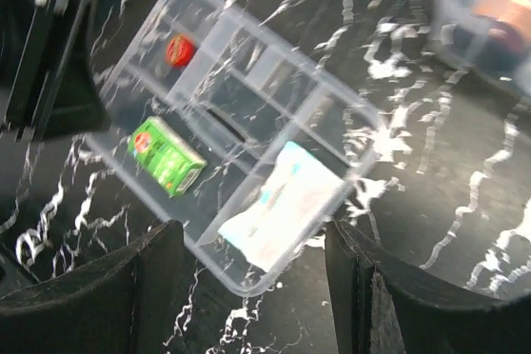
How much farther forward along the gripper's axis is the green box at pixel (172, 162) than the fingertips in centimetres? A rough figure will do.

Around 11 cm forward.

